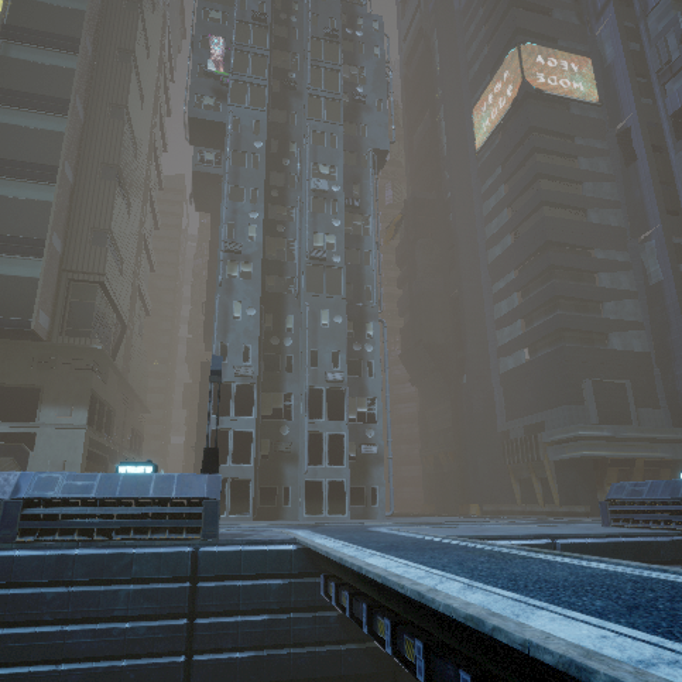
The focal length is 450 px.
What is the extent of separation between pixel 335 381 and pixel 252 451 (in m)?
7.13

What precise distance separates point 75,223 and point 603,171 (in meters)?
46.9

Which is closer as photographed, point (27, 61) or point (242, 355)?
point (242, 355)

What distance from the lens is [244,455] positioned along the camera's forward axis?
27.2 meters

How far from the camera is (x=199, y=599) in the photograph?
1198 centimetres

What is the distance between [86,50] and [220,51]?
35.2 feet

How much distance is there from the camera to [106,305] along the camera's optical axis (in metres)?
37.1

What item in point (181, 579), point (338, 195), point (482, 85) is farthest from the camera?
point (482, 85)

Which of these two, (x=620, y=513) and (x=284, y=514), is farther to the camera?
(x=284, y=514)

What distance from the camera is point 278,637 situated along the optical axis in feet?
39.8

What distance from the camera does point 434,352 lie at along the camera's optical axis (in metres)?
48.2

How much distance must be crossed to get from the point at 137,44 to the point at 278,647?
49799 mm

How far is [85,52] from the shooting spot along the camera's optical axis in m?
37.9

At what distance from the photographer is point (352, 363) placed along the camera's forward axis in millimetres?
32862

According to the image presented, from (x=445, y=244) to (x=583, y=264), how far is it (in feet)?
51.1

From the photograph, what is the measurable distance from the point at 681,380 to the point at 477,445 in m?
16.6

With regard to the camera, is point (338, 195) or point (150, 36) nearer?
point (338, 195)

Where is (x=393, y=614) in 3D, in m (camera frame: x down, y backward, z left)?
(5.25, -8.19, -0.99)

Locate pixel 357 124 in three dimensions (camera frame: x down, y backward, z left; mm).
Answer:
(-18004, -40343, -1329)

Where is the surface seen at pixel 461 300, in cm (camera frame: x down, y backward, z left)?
(-398, -4826, -1239)

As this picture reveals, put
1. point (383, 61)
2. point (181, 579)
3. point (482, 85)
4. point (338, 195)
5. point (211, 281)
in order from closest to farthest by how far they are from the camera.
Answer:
point (181, 579) < point (338, 195) < point (383, 61) < point (211, 281) < point (482, 85)

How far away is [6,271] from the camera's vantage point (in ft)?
98.5

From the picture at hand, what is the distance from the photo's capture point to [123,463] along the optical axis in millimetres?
14539
